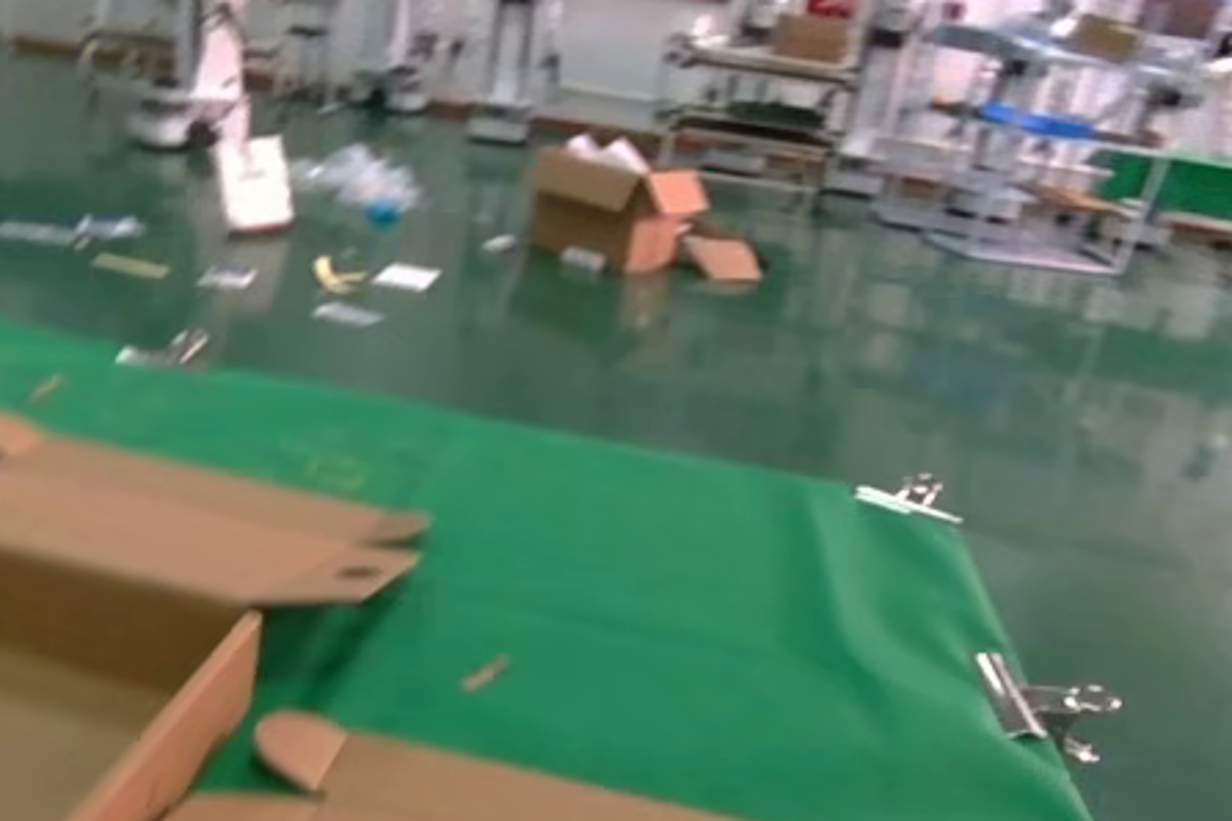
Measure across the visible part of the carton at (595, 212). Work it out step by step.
Actual size ≈ 65.2 cm
Edge pixels: (536, 202), (683, 227)
Apparent size = √((683 - 536)² + (227 - 202)²) = 149 px
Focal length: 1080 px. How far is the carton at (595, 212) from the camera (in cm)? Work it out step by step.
Depth = focal length · actual size / apparent size = 1080 · 65.2 / 149 = 472.6 cm
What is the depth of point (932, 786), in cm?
51.8
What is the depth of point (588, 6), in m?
6.357
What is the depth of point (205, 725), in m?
0.442
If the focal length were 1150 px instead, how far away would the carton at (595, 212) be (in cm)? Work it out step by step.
Depth = focal length · actual size / apparent size = 1150 · 65.2 / 149 = 503.2 cm
